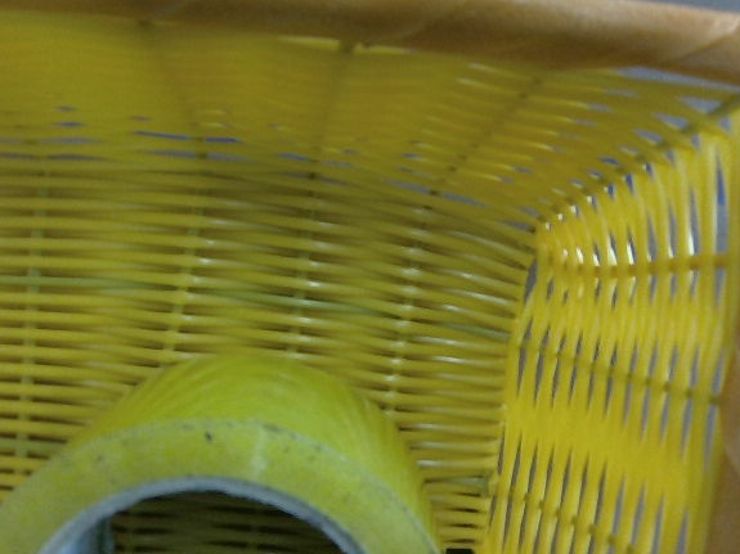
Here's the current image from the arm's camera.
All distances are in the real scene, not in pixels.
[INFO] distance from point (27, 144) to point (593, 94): 14.1 cm
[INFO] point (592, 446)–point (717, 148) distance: 7.6 cm
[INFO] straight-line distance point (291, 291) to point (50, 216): 7.0 cm
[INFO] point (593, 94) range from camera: 12.1 cm
